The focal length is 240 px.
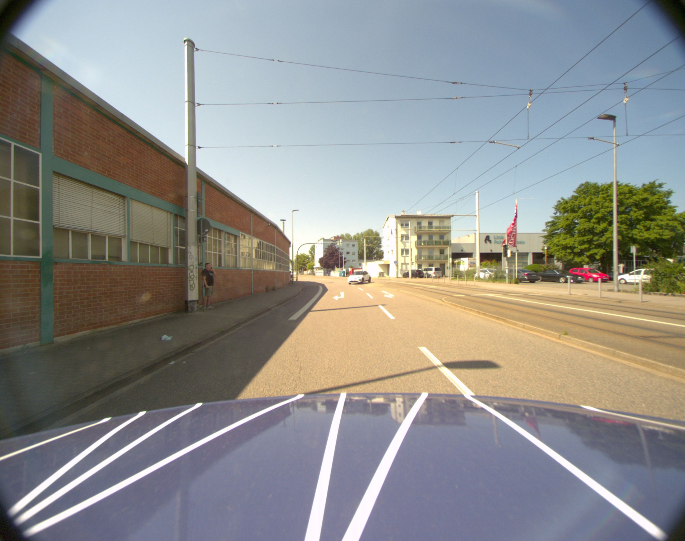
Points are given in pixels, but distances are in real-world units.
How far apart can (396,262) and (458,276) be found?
16260 mm

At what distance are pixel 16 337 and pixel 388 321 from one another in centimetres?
803

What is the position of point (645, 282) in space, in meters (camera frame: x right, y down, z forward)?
(14.61, 0.45, 11.64)

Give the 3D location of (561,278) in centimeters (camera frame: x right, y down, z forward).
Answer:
(2231, 51, 2462)

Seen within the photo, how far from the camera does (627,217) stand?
2601 cm

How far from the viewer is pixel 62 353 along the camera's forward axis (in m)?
4.59

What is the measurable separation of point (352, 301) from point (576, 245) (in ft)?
106

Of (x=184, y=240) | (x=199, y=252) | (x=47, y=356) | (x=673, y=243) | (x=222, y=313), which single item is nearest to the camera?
(x=47, y=356)

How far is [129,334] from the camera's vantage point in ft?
19.6

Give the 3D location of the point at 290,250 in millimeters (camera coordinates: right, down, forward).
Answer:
(-6562, -2796, 29352)

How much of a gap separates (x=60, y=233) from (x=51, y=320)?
1740 millimetres

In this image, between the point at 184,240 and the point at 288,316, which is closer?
the point at 184,240

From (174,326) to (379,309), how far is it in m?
7.17

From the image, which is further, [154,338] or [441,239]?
[441,239]

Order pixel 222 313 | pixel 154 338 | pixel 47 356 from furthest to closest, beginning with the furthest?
1. pixel 222 313
2. pixel 154 338
3. pixel 47 356

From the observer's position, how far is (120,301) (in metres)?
6.06

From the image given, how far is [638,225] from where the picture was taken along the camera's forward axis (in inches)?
1007

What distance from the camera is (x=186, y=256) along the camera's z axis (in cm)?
792

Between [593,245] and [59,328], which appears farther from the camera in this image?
[593,245]

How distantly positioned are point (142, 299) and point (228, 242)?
5599 mm

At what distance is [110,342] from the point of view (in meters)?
5.33

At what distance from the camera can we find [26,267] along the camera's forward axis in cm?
429

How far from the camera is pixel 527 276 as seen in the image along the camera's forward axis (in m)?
23.7
